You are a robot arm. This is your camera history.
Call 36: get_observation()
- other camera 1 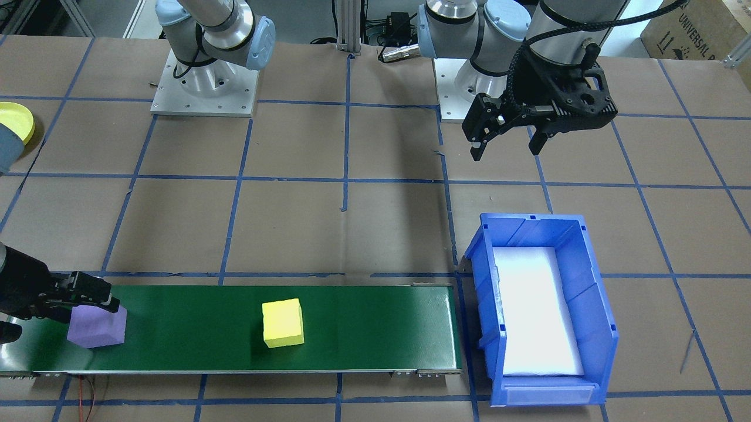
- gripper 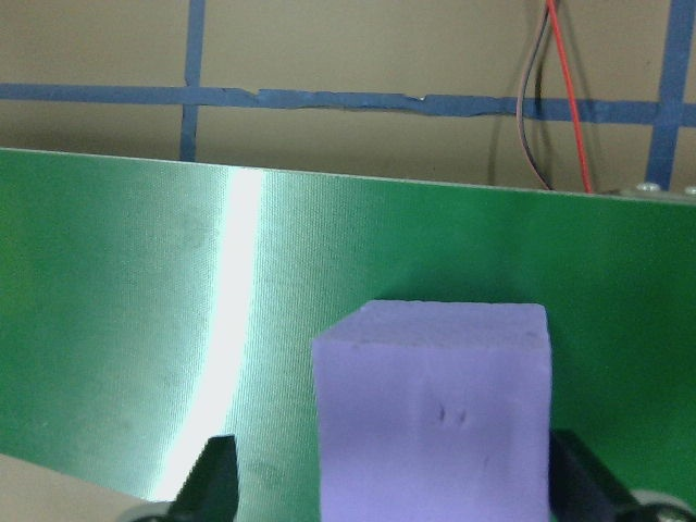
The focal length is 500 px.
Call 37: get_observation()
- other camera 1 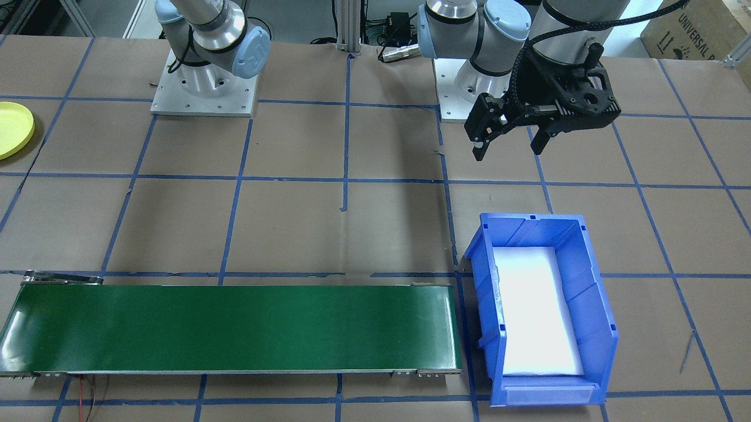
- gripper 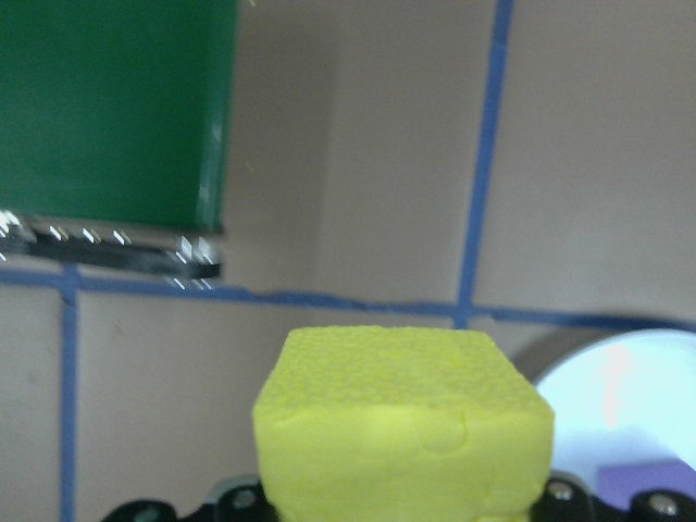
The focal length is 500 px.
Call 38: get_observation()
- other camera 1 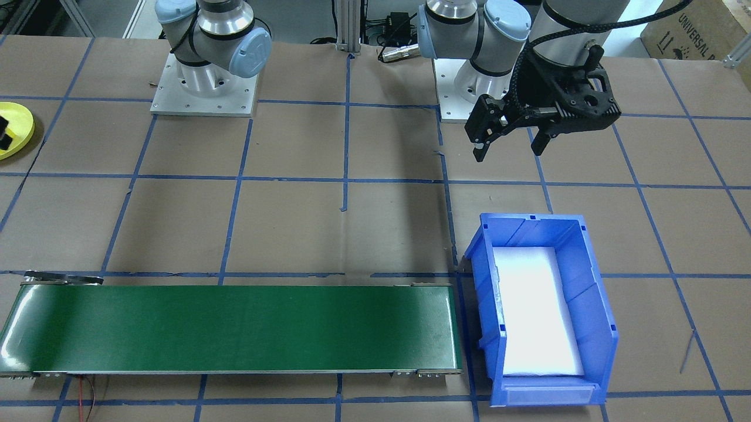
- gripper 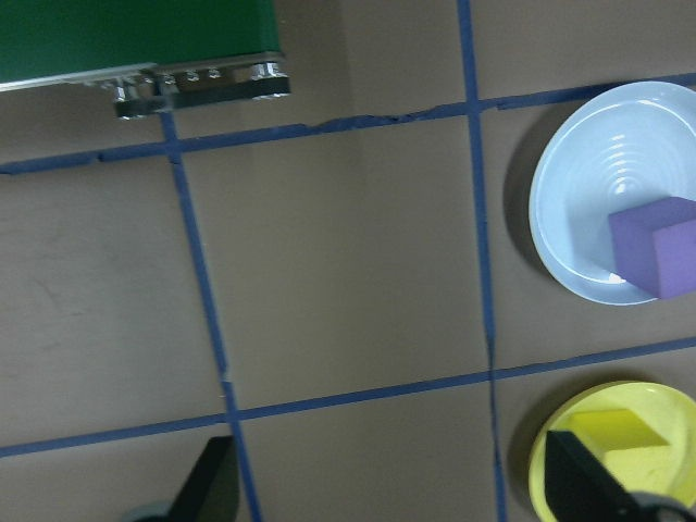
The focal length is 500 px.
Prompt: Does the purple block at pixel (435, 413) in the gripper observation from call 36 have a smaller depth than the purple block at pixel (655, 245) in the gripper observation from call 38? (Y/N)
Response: Y

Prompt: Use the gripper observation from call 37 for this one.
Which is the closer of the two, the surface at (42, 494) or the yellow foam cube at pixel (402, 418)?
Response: the yellow foam cube at pixel (402, 418)

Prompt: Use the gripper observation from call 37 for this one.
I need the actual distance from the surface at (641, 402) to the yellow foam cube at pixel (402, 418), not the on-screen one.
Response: about 31.3 cm

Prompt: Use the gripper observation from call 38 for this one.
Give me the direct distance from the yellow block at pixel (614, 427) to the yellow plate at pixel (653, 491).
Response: about 9.4 cm

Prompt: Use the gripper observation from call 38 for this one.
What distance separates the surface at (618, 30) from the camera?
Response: about 41.7 cm

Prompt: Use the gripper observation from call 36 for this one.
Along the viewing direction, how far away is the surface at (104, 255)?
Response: about 21.9 cm

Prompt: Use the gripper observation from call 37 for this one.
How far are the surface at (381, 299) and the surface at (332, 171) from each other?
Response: about 8.5 cm

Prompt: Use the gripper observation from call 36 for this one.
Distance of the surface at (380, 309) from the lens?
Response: about 17.2 cm

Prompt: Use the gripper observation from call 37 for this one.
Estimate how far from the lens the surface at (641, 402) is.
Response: about 34.4 cm

